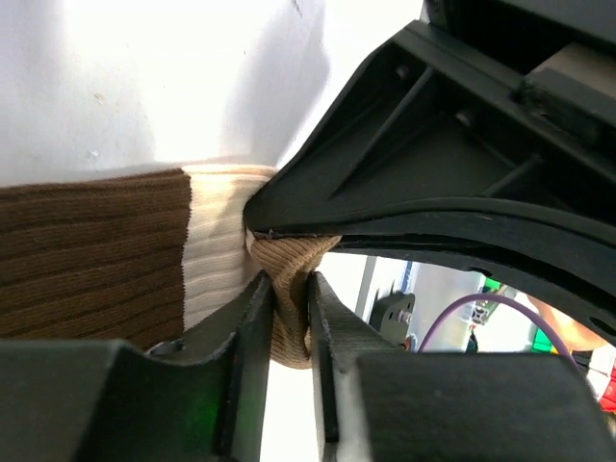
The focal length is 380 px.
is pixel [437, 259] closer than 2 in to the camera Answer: no
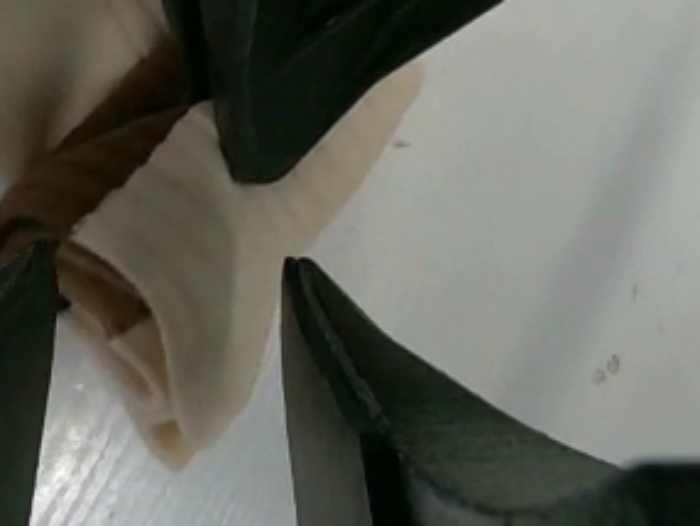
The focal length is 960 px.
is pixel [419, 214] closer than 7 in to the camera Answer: no
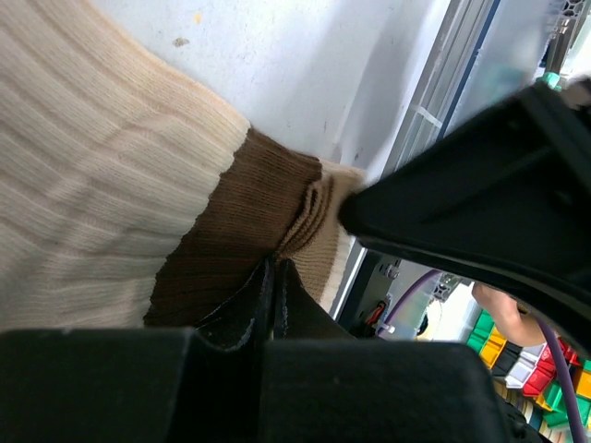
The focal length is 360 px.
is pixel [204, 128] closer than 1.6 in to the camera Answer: no
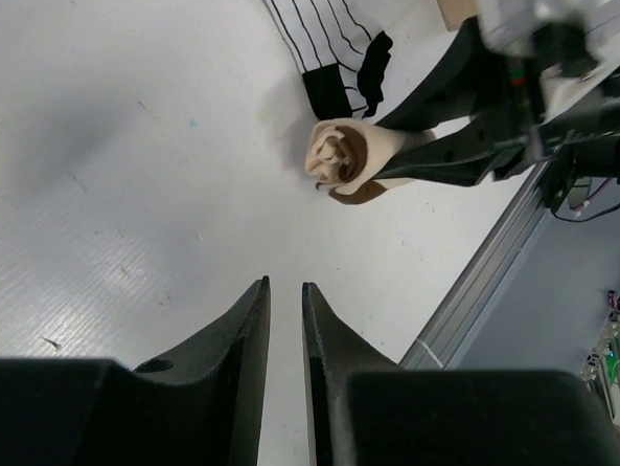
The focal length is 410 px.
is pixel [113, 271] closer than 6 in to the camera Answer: no
